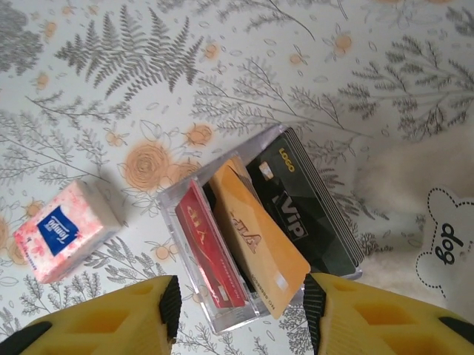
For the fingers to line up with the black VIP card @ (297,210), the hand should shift 3.5 centimetres to the right.
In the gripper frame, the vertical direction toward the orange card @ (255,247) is down.
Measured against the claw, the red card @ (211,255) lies left.
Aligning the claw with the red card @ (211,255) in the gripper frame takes 2.0 centimetres to the left and 6.4 centimetres down.
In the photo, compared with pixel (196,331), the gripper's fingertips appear higher.
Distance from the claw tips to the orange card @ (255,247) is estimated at 8.3 centimetres.
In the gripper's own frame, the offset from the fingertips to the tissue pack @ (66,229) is 14.1 centimetres to the left, 6.6 centimetres down and 12.5 centimetres forward.
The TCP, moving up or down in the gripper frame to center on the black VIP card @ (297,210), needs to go 2.1 centimetres down.
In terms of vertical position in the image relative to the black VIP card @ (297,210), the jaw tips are further down.
